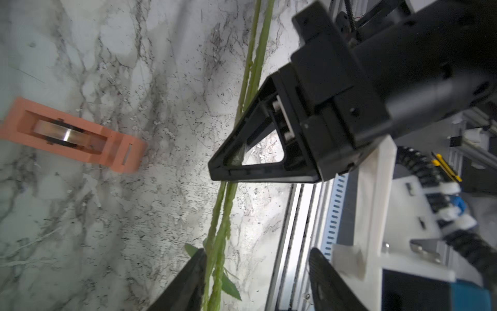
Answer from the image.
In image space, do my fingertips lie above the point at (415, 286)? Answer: yes
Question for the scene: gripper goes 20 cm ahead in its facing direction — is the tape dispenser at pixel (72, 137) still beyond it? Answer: no
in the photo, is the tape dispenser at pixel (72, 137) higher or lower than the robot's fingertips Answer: higher
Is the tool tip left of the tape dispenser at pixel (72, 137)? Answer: no
